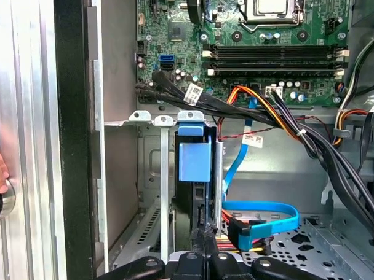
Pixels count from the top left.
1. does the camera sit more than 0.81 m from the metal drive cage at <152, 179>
No
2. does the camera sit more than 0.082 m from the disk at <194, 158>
Yes
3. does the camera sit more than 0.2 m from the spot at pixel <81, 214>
No
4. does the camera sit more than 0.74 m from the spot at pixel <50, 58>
No
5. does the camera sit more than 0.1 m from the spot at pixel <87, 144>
Yes
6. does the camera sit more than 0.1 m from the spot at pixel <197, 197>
Yes
